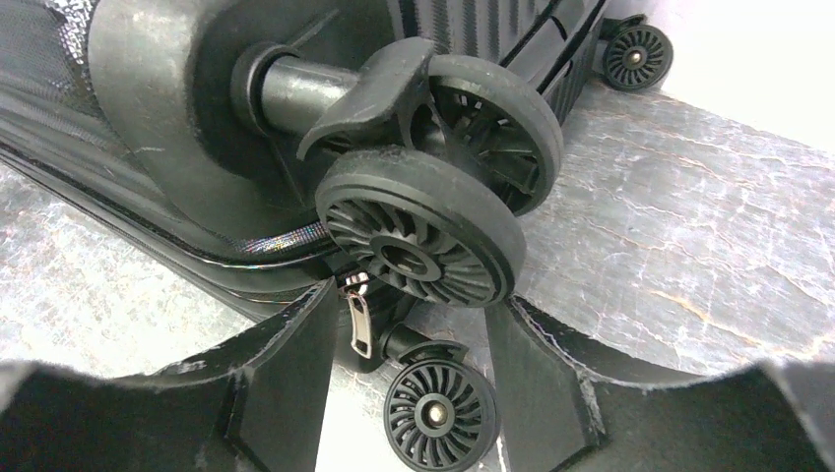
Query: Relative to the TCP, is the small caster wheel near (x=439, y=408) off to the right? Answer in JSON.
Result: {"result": true}
